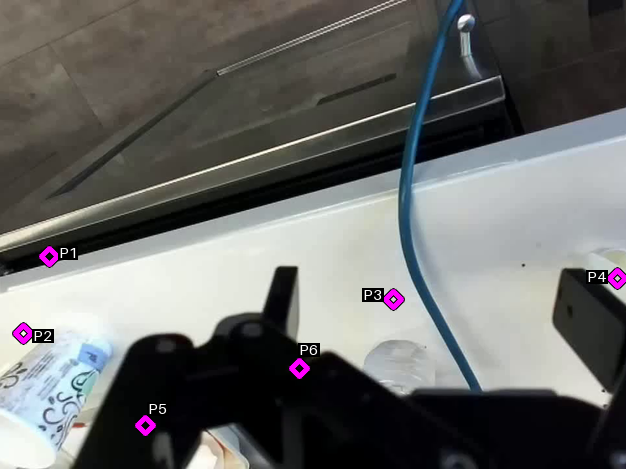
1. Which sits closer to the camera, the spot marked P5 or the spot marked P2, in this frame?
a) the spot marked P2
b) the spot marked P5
b)
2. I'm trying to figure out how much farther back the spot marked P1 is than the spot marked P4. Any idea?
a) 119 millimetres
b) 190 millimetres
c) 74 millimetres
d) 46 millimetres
b)
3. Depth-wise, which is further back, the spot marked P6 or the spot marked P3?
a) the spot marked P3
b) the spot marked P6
a)
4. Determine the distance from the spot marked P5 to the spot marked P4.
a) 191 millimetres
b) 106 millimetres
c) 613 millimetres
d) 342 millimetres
d)
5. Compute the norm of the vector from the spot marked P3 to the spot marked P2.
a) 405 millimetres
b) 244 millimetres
a)
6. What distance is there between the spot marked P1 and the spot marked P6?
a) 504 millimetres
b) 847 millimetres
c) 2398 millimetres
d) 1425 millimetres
a)
